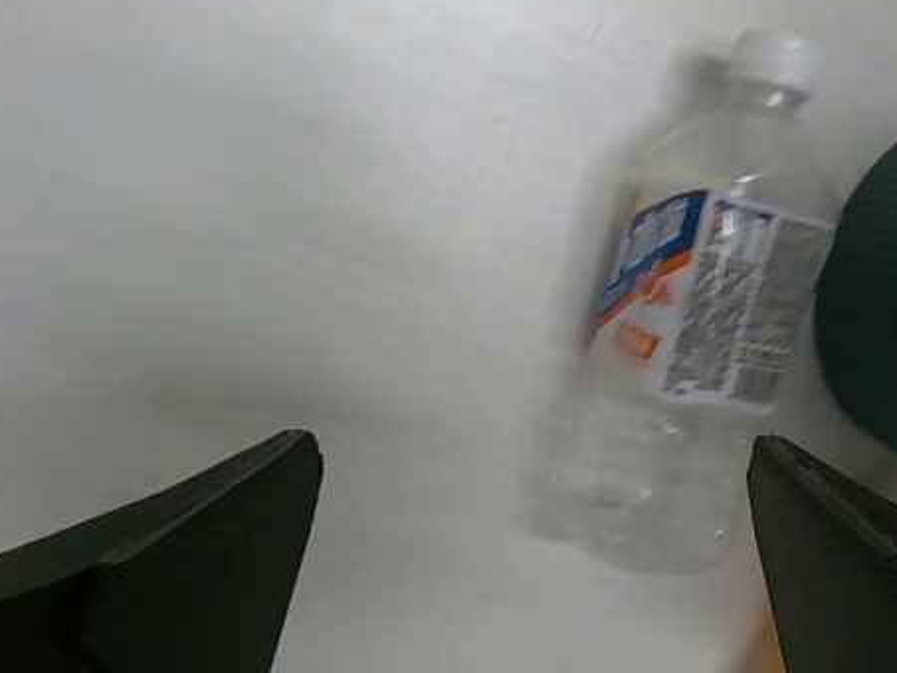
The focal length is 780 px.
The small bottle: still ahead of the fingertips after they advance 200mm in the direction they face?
No.
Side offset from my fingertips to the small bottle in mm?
About 53mm to the right, I think.
